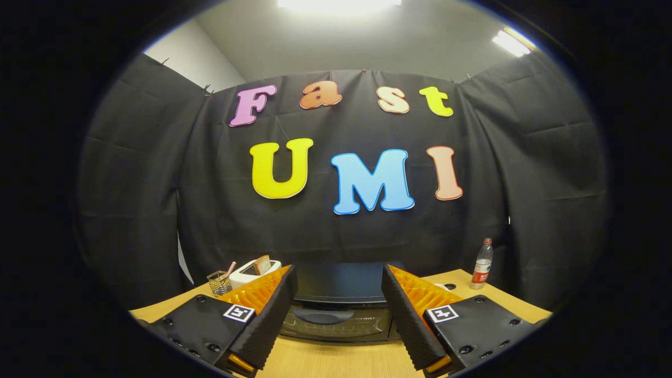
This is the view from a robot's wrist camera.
Looking through the camera, point (379, 189) is about 0.767 m away.
Looking through the camera, point (283, 135) is about 0.851 m away.
Looking through the camera, point (469, 124) is about 0.801 m away.
Looking through the camera, point (419, 237) is about 0.714 m away.
Looking through the camera, point (305, 196) is about 0.779 m away.
